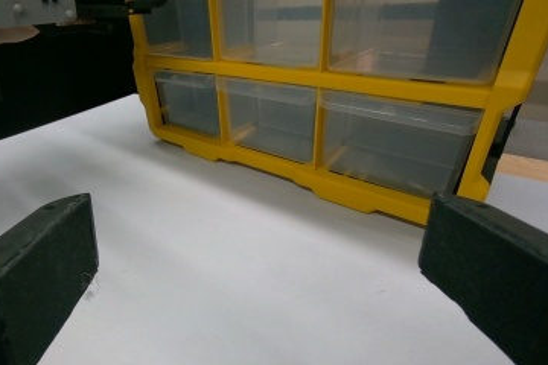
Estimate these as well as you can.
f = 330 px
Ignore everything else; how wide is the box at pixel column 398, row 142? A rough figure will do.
11 cm.
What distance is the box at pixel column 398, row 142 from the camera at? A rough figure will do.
27 cm.
